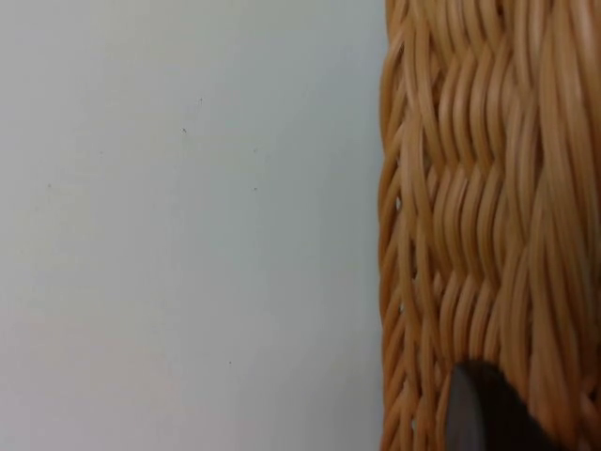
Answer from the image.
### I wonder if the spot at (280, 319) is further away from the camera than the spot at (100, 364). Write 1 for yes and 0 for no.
1

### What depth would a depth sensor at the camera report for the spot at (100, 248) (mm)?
~206 millimeters

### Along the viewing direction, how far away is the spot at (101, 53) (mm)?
~200 millimeters

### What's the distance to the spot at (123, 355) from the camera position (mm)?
~211 millimeters

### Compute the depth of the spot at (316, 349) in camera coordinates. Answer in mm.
~250 millimeters

